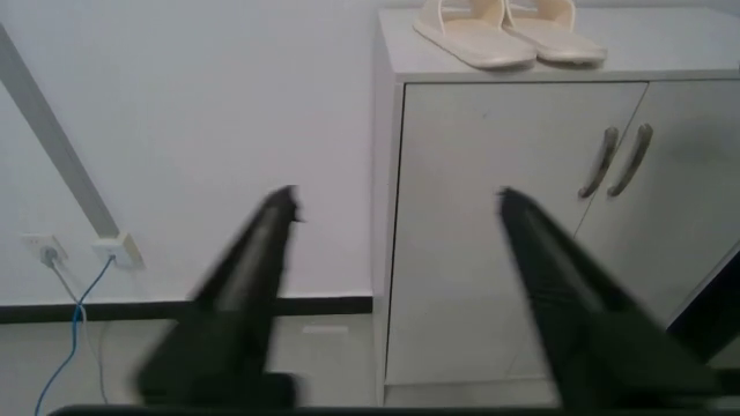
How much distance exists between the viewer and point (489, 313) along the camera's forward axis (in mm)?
537

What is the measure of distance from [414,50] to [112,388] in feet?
2.77

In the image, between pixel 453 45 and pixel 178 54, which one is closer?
pixel 453 45

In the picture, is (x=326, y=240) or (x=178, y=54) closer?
(x=178, y=54)

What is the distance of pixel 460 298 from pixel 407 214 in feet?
0.58

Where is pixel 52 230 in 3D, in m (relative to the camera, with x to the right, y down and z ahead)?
(-0.575, 0.031, 0.681)

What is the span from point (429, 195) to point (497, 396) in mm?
578

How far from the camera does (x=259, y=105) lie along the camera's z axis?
0.57 meters

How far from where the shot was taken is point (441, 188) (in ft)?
1.24

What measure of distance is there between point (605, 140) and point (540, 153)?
0.205ft

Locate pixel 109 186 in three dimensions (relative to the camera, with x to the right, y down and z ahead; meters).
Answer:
(-0.438, -0.045, 0.633)

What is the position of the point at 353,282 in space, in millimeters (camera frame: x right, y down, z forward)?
(-35, 148, 816)

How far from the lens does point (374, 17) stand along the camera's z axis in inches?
19.89

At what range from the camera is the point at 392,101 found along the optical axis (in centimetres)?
32.0

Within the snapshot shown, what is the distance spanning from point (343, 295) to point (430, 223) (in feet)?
1.57

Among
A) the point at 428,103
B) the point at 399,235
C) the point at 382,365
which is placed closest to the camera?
the point at 428,103

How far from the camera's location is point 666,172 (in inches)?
15.58

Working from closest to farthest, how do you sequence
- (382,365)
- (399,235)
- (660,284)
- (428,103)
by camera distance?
(428,103), (399,235), (660,284), (382,365)

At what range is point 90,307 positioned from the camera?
0.81 meters

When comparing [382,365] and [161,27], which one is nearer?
[161,27]

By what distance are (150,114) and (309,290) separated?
0.45m

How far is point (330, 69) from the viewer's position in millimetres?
541

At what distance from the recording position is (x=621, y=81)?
33.0 cm
